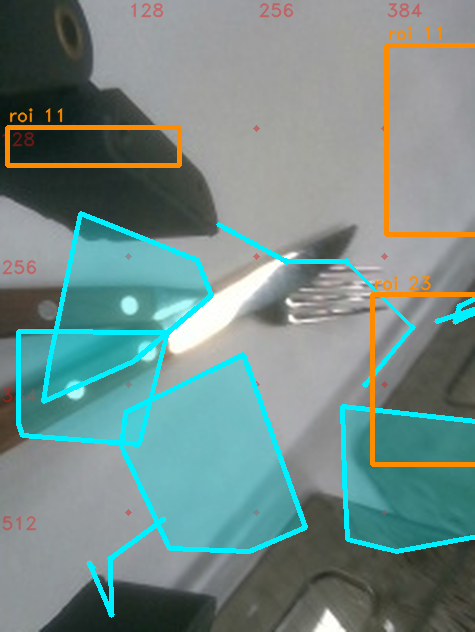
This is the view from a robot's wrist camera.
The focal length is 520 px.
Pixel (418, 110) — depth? Approximately 10.9 inches.
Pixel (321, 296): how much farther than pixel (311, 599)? Roughly 2.3 inches.
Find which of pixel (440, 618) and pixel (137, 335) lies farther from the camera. Looks like pixel (440, 618).
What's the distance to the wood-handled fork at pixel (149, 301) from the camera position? Close to 7.0 inches.
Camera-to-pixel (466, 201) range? 11.7 inches from the camera.
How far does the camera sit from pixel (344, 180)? The depth is 9.6 inches.
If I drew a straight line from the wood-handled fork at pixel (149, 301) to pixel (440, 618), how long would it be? roughly 7.7 inches
